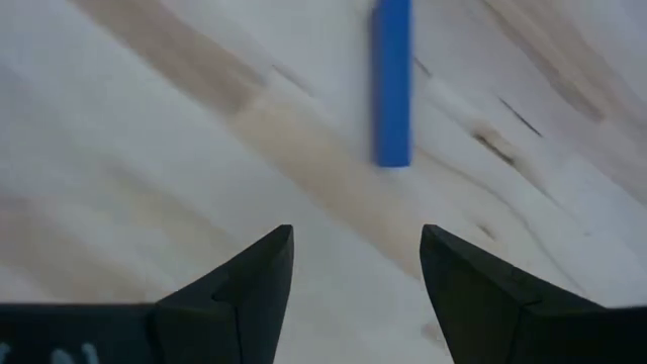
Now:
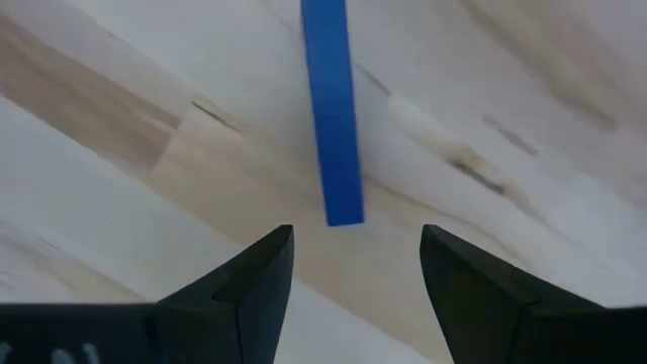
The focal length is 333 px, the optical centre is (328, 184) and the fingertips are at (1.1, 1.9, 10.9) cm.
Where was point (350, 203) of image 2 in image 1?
[397, 150]
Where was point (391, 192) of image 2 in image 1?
[424, 154]
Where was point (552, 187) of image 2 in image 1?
[553, 164]
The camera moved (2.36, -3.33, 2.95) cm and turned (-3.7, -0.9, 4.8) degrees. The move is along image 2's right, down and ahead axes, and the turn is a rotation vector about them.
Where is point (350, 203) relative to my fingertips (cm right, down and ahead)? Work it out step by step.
In image 1: (397, 150)
Lens distortion: small
Corrected for the turn = (397, 150) rotated by (3.7, 0.9, -4.8) degrees = (399, 122)
Disparity in y = 122 - 203 = -81 px
Pixels from centre = 122 - 184 = -62 px
Depth = (focal length × move down - pixels from centre × move ahead) / disparity = (333 × (-3.33) - (-62) × 2.95) / (-81) = (-1108.89 - (-182.9)) / (-81) = -925.99 / (-81) = 11.4 cm
Right of the camera = (x - centre x) × depth / focal length = (350 - 328) × 11.4 / 333 = 0.8 cm
Down from the camera = (y - centre y) × depth / focal length = (203 - 184) × 11.4 / 333 = 0.7 cm
Offset = (right, down, depth) - fingertips = (0.8, 0.7, 11.4) - (1.1, 1.9, 10.9) = (-0.3, -1.2, 0.5) cm
Would the fingertips close on that exact spot? maybe
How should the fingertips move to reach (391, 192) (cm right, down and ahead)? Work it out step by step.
In image 1: (424, 154)
Lens distortion: small
Corrected for the turn = (424, 154) rotated by (3.7, 0.9, -4.8) degrees = (427, 124)
Disparity in y = 124 - 192 = -68 px
Pixels from centre = 124 - 184 = -60 px
Depth = (focal length × move down - pixels from centre × move ahead) / disparity = (333 × (-3.33) - (-60) × 2.95) / (-68) = (-1108.89 - (-177)) / (-68) = -931.89 / (-68) = 13.7 cm
Right of the camera = (x - centre x) × depth / focal length = (391 - 328) × 13.7 / 333 = 2.6 cm
Down from the camera = (y - centre y) × depth / focal length = (192 - 184) × 13.7 / 333 = 0.3 cm
Offset = (right, down, depth) - fingertips = (2.6, 0.3, 13.7) - (1.1, 1.9, 10.9) = (1.5, -1.6, 2.8) cm
Would the fingertips close on that exact spot? no
